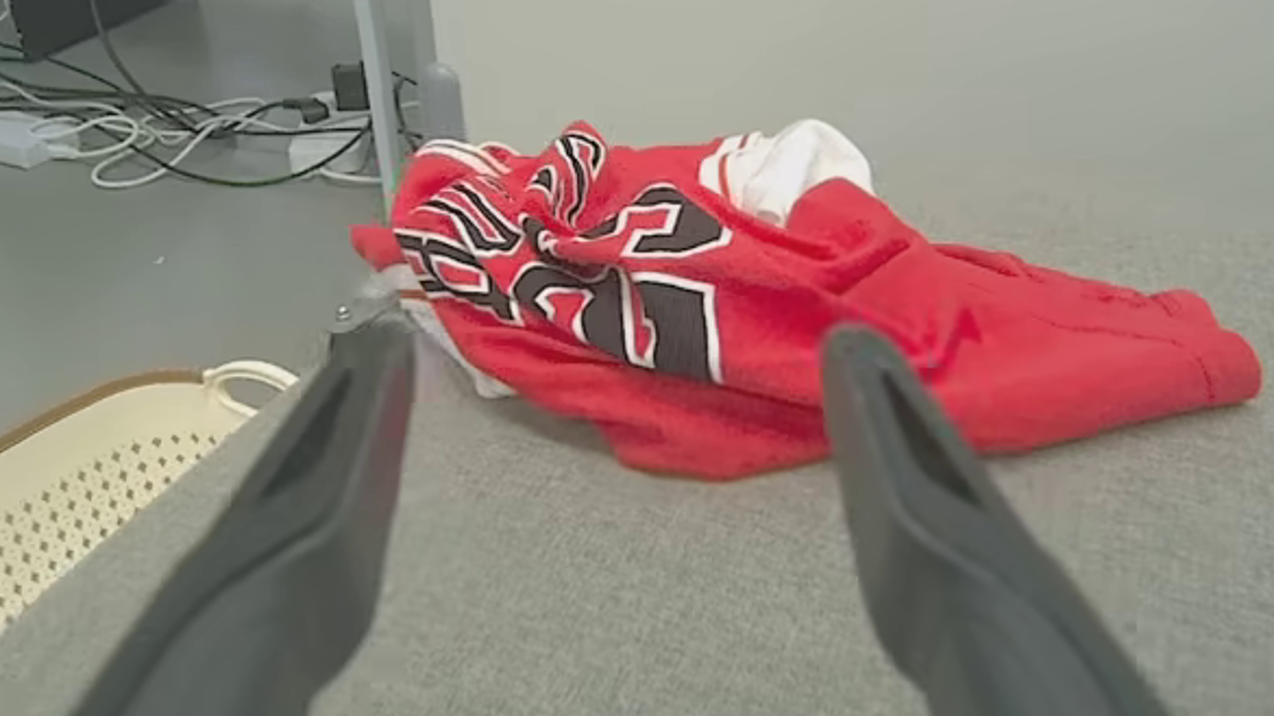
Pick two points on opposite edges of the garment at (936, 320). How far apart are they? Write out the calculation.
Physical size ≈ 24.8 cm
Edges: (417, 287), (1241, 340)
Size in pixels = √((1241 - 417)² + (340 - 287)²) = 826 px
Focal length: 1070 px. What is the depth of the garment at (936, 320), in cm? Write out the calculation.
Depth = focal length × physical size / size in pixels = 1070 × 24.8 / 826 = 32.1 cm
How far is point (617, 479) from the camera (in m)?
0.30
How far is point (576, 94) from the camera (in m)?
0.95
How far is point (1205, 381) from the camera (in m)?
0.30
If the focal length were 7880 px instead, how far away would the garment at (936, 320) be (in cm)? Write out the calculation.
Depth = focal length × physical size / size in pixels = 7880 × 24.8 / 826 = 236.6 cm
